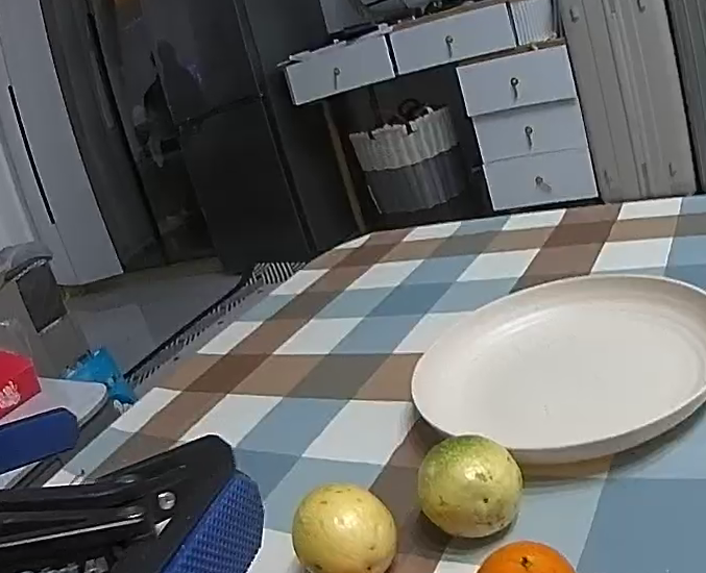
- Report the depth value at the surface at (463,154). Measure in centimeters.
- 216.3 centimeters.
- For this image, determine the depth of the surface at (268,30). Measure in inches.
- 90.2 inches.
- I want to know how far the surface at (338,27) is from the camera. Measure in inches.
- 101.7 inches.
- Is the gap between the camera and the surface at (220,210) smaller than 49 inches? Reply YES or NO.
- NO.
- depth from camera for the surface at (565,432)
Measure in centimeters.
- 33.0 centimeters.
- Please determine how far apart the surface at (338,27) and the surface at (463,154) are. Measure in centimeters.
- 89.8 centimeters.
